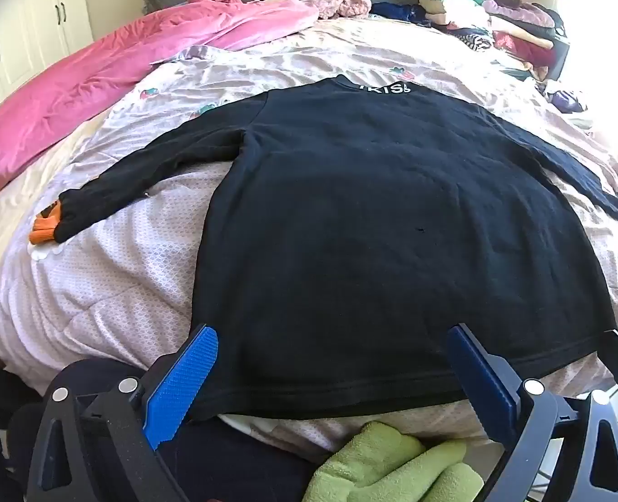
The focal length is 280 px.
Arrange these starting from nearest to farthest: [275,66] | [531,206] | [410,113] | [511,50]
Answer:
[531,206] < [410,113] < [275,66] < [511,50]

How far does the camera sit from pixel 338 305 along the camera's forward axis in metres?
0.20

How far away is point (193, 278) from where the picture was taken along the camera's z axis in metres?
0.21

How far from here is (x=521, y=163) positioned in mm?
287

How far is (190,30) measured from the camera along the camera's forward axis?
2.061 ft

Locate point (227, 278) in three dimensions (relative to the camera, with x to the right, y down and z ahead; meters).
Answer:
(-0.060, 0.020, 0.200)

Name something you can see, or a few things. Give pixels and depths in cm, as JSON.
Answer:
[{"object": "black shirt", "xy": [376, 198], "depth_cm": 24.8}]

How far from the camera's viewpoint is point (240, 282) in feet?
0.66

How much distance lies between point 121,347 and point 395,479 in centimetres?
23.9

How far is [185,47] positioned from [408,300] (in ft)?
3.04

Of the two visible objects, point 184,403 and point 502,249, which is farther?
point 502,249

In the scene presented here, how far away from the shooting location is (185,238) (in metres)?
0.23

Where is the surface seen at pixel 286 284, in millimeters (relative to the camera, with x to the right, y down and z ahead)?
(-17, 24, 204)

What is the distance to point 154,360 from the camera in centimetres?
18.3

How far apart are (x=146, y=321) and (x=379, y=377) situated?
0.602ft

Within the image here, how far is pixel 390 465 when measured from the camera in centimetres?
17.3

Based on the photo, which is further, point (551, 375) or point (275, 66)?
point (275, 66)

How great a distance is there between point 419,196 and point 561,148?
0.41 metres
